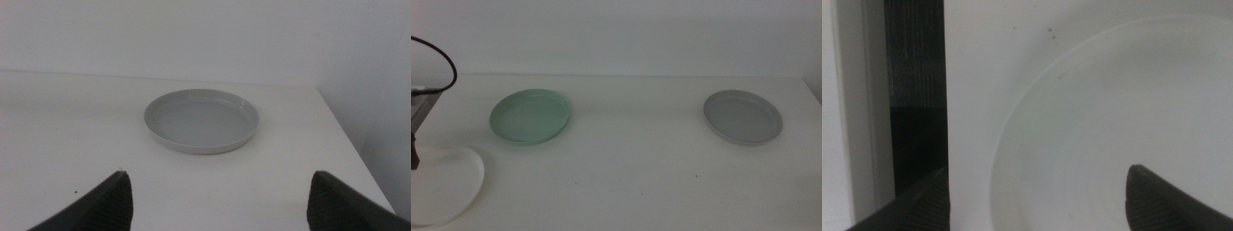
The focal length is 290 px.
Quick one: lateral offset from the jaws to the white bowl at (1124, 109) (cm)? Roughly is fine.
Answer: Right by 5 cm
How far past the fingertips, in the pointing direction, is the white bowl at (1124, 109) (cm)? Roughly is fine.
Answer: 5 cm
